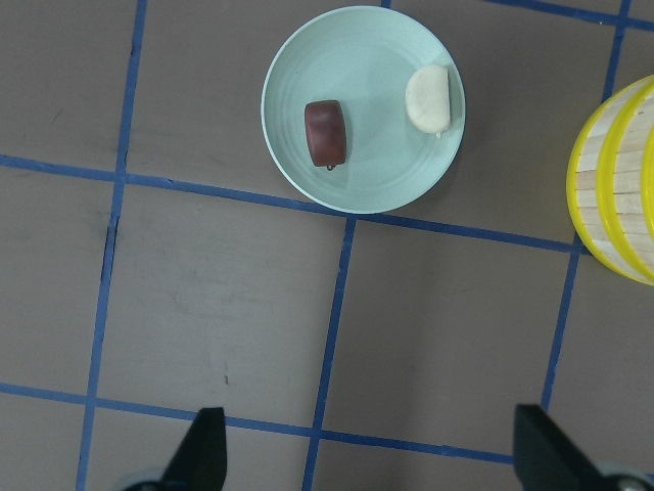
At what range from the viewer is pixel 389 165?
48.9 centimetres

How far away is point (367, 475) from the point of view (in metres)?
0.515

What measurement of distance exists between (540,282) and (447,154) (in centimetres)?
17.2

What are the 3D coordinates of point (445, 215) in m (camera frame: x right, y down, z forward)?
(0.119, -0.031, 0.497)

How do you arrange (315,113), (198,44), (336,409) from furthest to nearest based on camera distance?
(336,409)
(198,44)
(315,113)

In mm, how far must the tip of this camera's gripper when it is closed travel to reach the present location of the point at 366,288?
341

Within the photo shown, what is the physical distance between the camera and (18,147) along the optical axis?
0.480 metres

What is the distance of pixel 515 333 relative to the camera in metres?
0.507

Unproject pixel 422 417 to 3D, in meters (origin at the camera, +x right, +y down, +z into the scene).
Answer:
(0.099, 0.187, 0.512)

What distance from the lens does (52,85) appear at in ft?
1.563

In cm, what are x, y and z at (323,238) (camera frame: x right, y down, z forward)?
(-0.8, -0.6, 49.5)

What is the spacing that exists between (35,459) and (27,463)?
0.010 metres

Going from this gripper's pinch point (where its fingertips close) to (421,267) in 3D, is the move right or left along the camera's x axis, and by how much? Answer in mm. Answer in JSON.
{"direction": "right", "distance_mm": 83}

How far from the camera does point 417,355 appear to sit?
0.506 meters

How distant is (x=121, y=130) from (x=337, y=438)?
395mm

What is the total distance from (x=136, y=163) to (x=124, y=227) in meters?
0.068

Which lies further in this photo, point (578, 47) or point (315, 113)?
point (578, 47)

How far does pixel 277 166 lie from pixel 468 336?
269 millimetres

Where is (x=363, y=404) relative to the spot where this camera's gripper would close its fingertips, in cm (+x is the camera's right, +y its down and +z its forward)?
(2.2, 11.4, 34.8)

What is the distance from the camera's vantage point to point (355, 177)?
1.598ft

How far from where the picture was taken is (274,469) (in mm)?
512

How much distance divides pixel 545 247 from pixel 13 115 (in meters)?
0.566

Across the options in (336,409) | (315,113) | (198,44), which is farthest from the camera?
(336,409)

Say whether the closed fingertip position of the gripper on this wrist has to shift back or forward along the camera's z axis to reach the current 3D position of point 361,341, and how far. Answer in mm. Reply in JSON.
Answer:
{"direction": "forward", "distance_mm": 343}

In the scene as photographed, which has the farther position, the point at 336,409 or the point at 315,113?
the point at 336,409

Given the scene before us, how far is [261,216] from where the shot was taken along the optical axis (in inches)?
19.35

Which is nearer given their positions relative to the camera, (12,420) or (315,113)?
(315,113)
